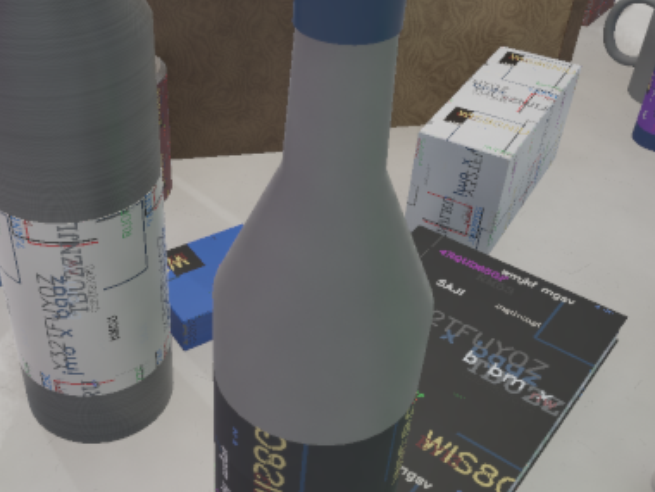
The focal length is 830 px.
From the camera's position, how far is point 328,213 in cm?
24.7

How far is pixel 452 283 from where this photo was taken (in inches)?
21.87

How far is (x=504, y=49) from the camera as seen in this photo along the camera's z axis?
0.691 m

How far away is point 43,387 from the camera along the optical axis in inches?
16.98

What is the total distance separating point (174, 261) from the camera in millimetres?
543

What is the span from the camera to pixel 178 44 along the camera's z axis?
0.625 meters

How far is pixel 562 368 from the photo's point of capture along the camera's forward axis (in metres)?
0.504

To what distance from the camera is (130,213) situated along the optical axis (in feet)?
1.226

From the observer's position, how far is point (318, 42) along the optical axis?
22.0 centimetres
